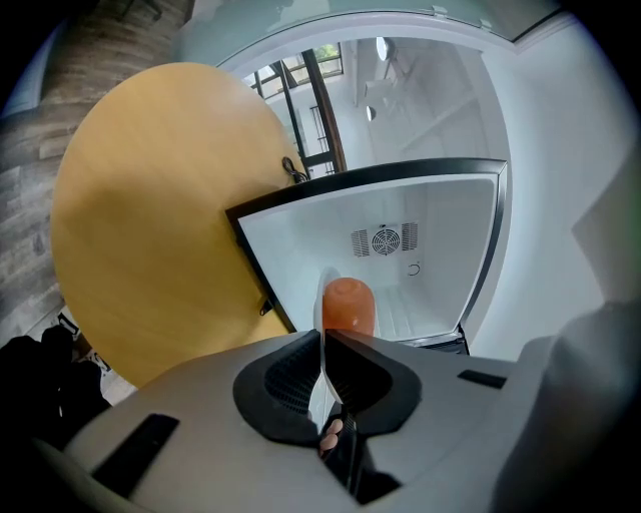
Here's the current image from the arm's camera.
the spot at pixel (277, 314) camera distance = 37.4 cm
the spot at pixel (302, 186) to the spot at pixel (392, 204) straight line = 28.0 cm
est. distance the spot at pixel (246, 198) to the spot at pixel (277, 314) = 29.7 cm
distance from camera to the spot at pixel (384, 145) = 292.0 cm
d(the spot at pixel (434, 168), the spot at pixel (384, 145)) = 390.8 cm
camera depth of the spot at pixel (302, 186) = 19.1 cm
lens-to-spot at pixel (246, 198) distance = 31.7 cm
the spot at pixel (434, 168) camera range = 14.9 cm
